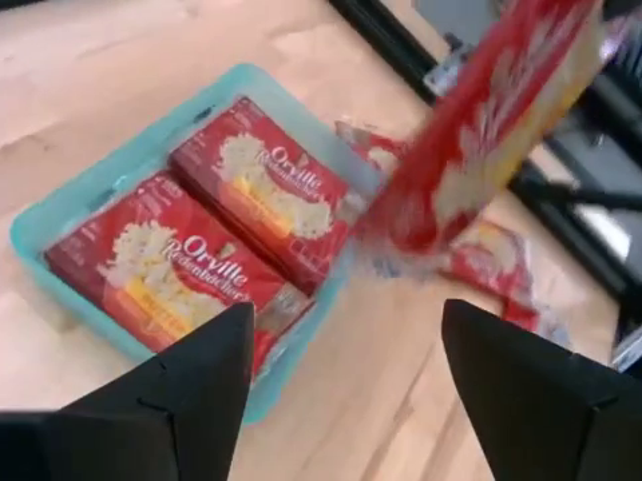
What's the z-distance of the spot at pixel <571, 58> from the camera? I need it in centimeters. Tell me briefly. In this image, the depth of the spot at pixel <571, 58> is roughly 17.2 cm.
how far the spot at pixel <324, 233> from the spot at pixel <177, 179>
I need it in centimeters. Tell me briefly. Going straight from the spot at pixel <324, 233> to the spot at pixel <177, 179> covers 12.7 cm.
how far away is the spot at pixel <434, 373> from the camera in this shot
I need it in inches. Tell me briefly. The spot at pixel <434, 373> appears at a camera distance of 16.5 in.
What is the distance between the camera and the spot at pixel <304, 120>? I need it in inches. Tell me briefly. Along the camera's viewing axis, the spot at pixel <304, 120> is 15.5 in out.
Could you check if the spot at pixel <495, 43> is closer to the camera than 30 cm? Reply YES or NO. YES.
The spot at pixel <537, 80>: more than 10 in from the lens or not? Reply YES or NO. NO.
